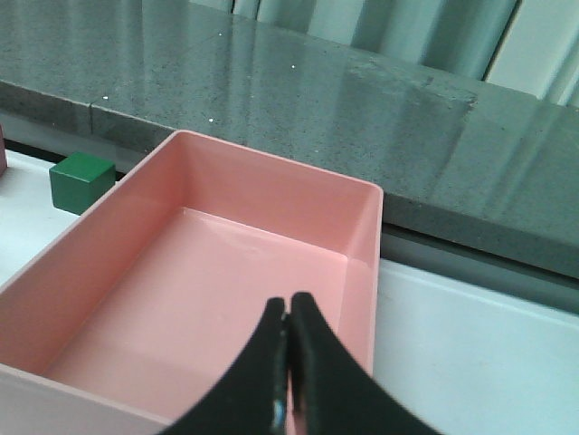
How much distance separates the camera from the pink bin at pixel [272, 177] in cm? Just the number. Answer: 50.2
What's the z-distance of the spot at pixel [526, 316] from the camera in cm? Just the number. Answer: 51.8
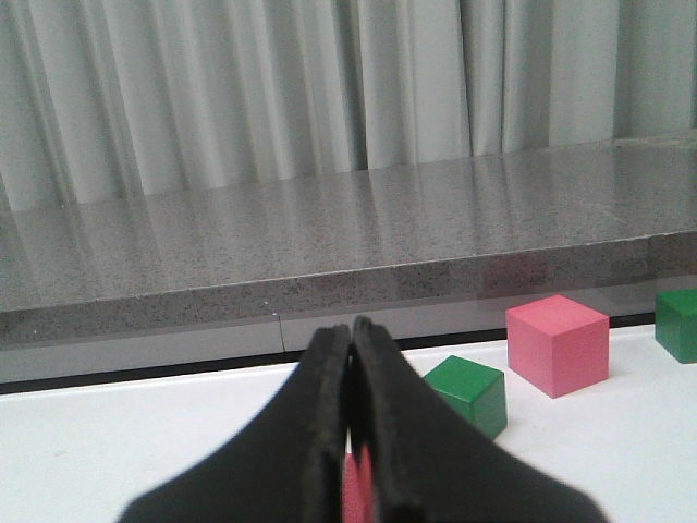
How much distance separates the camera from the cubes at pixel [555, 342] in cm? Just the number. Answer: 44.3
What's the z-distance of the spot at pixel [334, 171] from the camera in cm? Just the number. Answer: 109.5
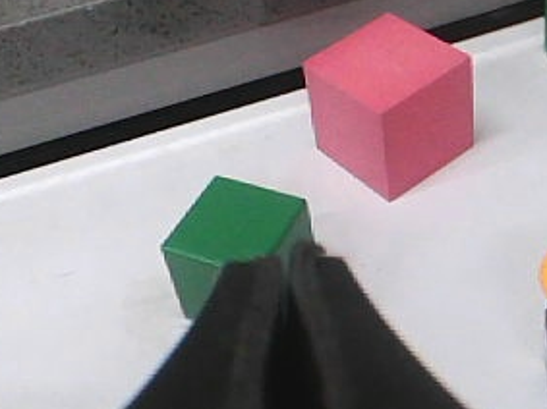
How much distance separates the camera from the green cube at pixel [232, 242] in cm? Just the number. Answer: 41.1
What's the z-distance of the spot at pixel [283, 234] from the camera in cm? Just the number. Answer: 41.1
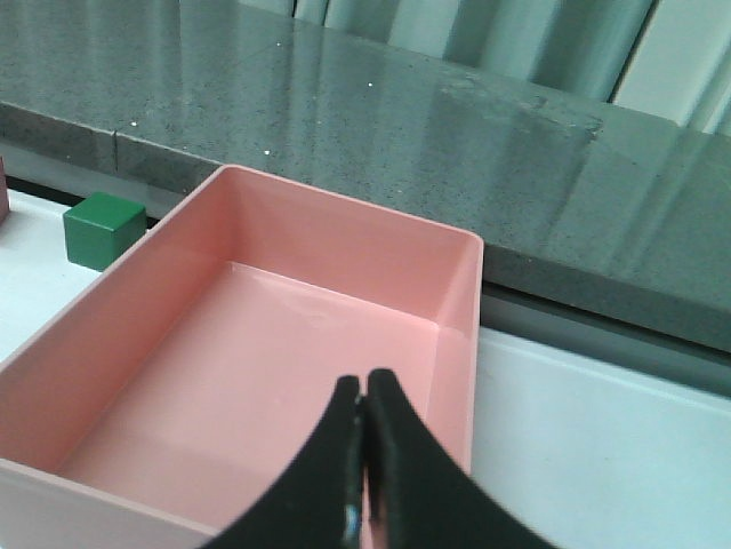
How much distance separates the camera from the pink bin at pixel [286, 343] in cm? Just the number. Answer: 47.2
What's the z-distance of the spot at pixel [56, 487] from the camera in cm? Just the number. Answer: 24.2
